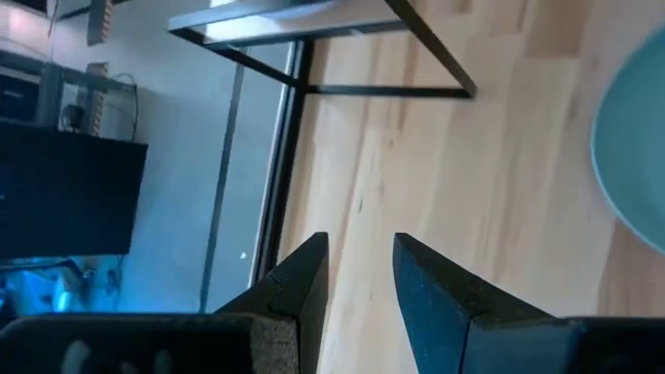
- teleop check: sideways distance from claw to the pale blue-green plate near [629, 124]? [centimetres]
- right 19.4 centimetres
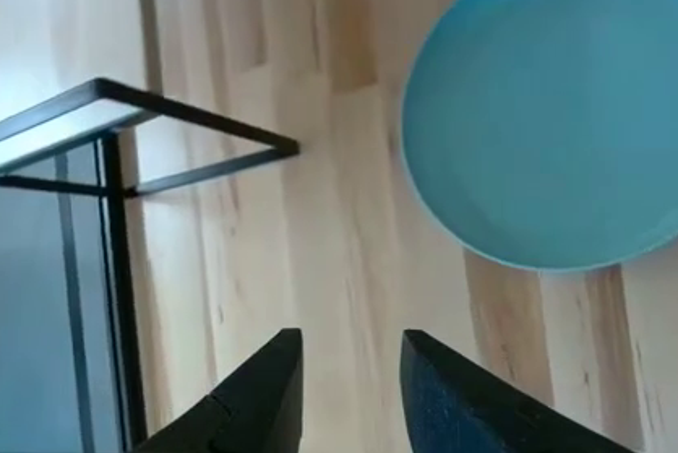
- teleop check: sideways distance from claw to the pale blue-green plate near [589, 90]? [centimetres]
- right 15.1 centimetres
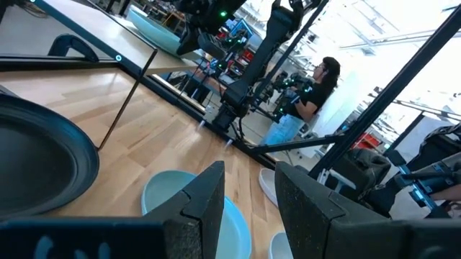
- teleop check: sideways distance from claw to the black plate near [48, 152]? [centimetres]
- left 24.3 centimetres
